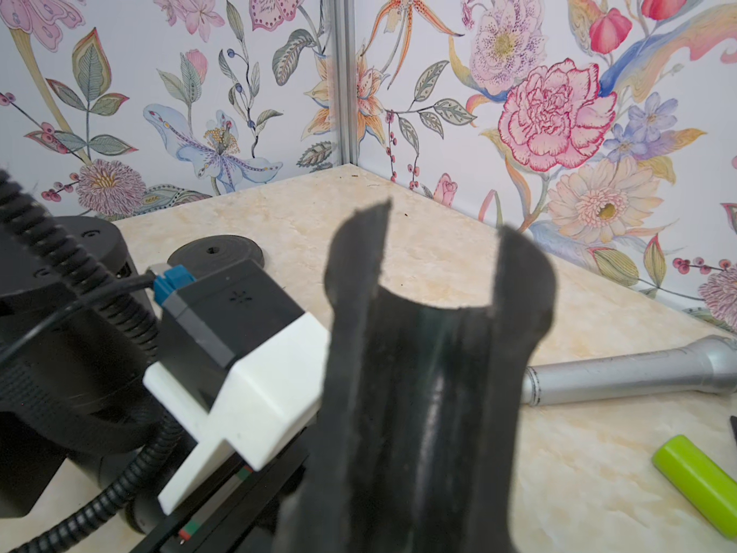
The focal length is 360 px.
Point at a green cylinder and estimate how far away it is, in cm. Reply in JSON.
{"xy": [716, 495], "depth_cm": 24.1}
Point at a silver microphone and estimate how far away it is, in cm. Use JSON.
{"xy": [720, 365], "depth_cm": 31.2}
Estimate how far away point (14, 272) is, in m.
0.124
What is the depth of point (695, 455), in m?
0.258
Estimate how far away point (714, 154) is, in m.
0.389
